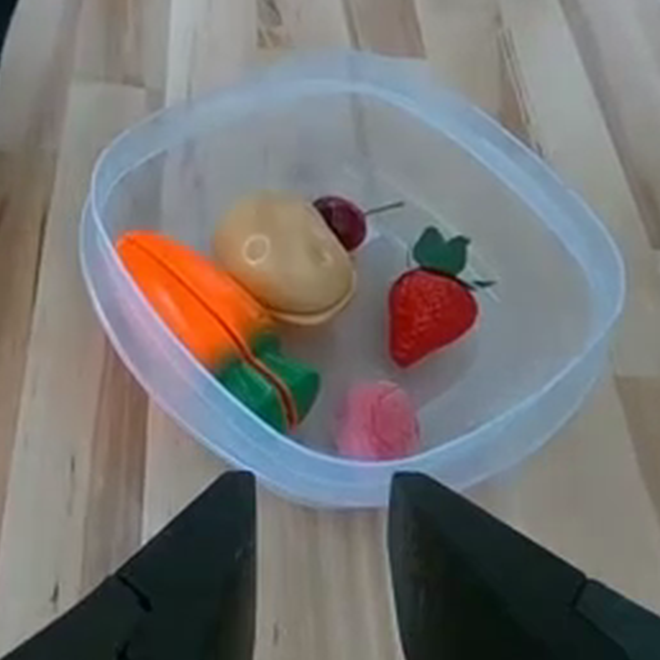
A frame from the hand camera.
the tan potato at [275, 246] major axis length	5.4 centimeters
